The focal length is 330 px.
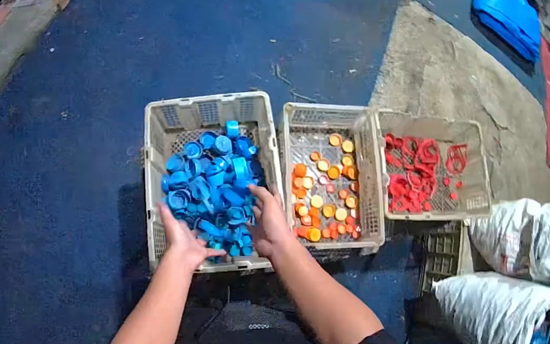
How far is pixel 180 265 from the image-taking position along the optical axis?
1.643 feet

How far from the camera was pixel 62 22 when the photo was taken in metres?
1.478

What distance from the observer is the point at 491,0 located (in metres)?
2.043

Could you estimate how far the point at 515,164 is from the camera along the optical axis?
166.1cm

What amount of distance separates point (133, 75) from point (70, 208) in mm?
752

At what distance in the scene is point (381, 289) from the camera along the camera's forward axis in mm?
1473

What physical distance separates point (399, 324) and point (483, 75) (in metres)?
1.654

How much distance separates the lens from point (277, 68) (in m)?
1.649

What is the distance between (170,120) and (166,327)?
2.183 feet

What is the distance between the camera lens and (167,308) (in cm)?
44.5

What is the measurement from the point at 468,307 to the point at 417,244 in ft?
1.716

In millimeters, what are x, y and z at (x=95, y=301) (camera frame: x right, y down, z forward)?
(-810, 602, 1240)

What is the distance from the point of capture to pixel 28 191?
127.8 cm

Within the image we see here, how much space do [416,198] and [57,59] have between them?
189.1 cm

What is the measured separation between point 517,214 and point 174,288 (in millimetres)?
1190

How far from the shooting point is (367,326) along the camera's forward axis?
1.364 feet

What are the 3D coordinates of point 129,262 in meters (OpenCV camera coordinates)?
(-0.694, 0.441, 1.408)

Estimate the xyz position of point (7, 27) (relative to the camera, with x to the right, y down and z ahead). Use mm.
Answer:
(-1398, -829, 1176)
